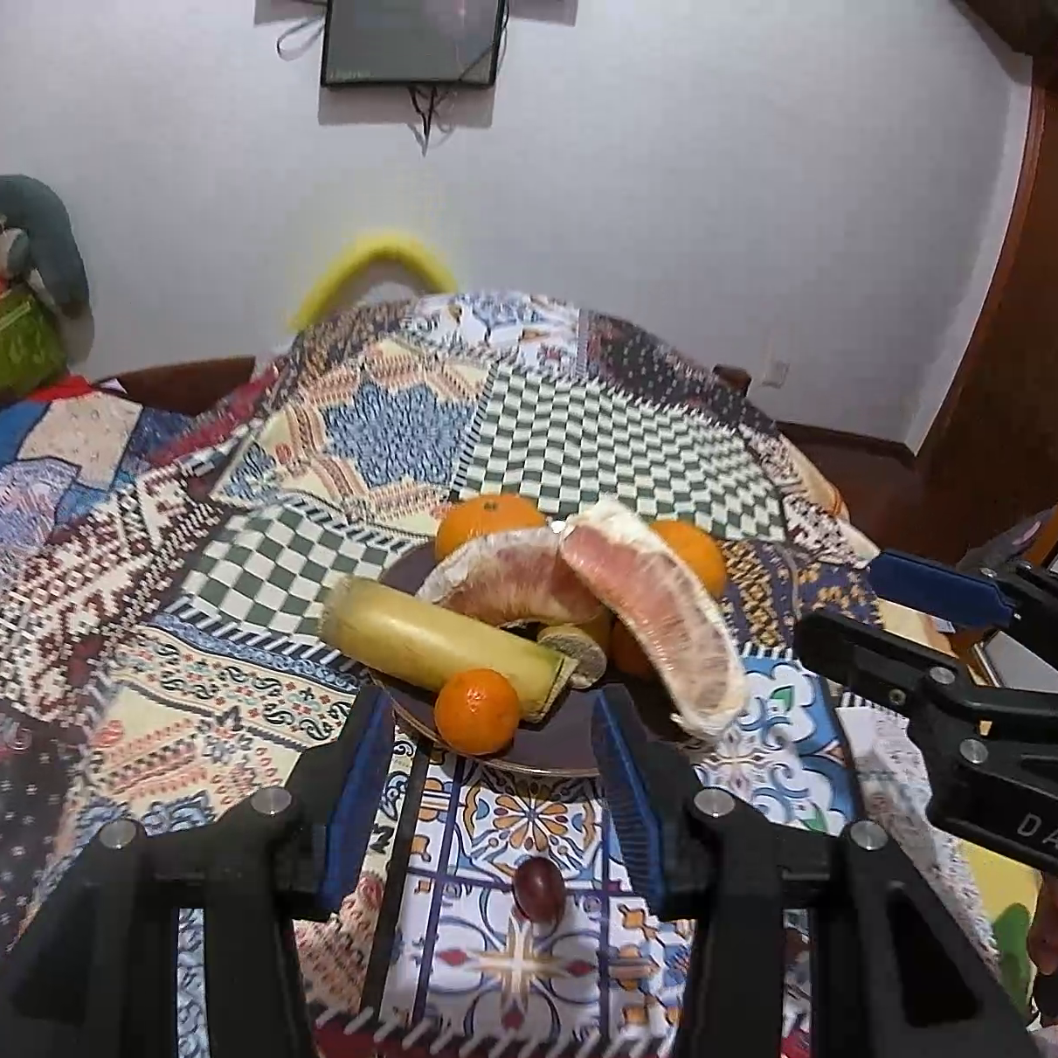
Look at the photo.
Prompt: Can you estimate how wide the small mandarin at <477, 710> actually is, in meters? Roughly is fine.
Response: roughly 0.03 meters

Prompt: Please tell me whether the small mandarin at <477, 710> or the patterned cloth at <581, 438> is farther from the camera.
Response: the patterned cloth

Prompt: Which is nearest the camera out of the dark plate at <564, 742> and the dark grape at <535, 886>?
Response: the dark grape

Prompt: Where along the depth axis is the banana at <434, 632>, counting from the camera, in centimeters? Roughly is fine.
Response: roughly 23 centimeters

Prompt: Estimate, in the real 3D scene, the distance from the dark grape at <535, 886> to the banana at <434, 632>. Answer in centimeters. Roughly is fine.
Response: roughly 11 centimeters

